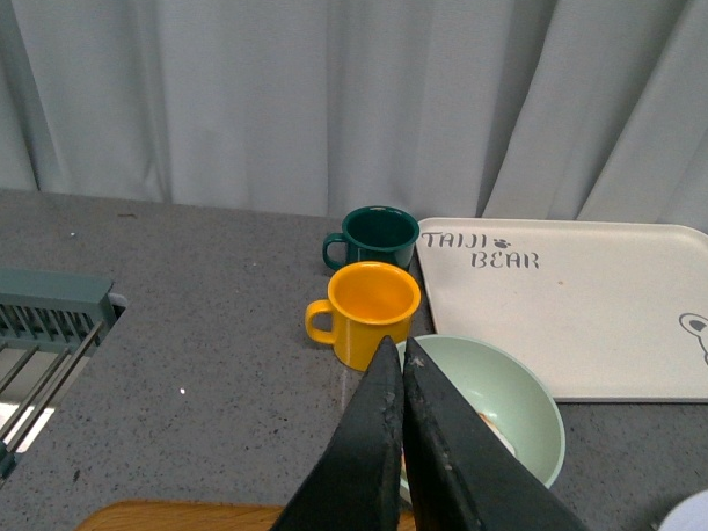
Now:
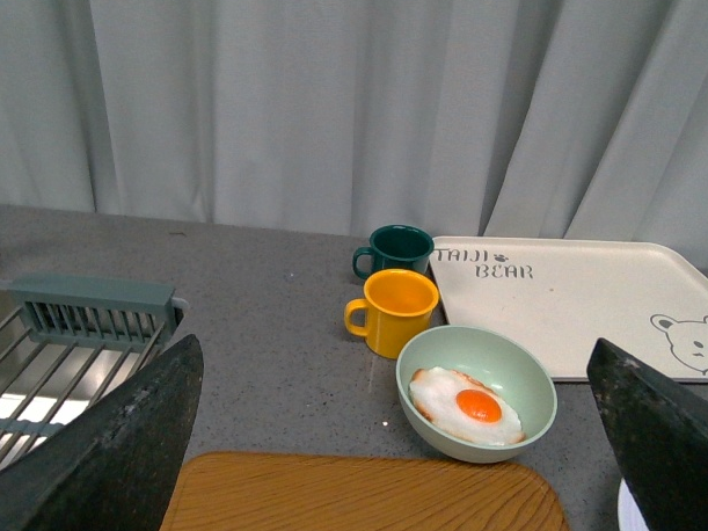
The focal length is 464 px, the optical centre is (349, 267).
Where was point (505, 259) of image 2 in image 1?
[507, 244]
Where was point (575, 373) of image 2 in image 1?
[587, 392]
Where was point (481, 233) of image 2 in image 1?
[479, 213]
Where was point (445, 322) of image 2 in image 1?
[431, 325]
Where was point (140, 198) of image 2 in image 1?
[86, 175]
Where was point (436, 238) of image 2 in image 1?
[424, 220]
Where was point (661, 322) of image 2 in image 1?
[692, 324]
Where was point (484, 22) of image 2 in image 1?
out of view
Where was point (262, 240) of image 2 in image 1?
[225, 223]
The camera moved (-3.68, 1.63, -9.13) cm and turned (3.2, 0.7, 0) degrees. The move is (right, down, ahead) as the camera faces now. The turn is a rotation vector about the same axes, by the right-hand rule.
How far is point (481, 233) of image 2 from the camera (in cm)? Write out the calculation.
Same point in image 1: (479, 213)
Lens distortion: small
Without the rotation = (479, 213) rotated by (-3.2, -0.7, 0) degrees = (472, 239)
Shift in x = 472 − 481 = -9 px, too small to triangulate
Depth by eye ≈ 68.8 cm
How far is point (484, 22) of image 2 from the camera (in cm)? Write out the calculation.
Same point in image 1: out of view, so can't triangulate
Depth by eye ≈ 51.6 cm
